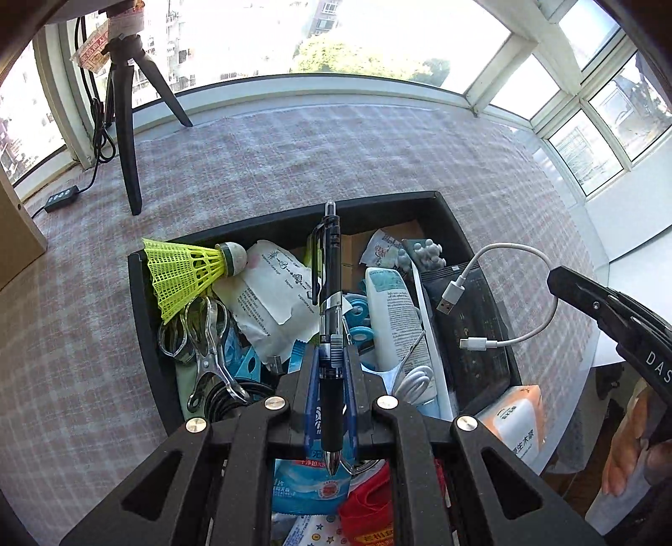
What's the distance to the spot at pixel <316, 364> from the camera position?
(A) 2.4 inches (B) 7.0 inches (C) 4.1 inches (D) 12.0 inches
(C)
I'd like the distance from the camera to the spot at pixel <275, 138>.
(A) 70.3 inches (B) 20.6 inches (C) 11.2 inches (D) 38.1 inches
(C)
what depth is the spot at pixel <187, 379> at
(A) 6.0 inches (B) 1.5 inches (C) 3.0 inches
(A)
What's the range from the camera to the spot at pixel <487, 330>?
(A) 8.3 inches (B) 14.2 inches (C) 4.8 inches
(A)
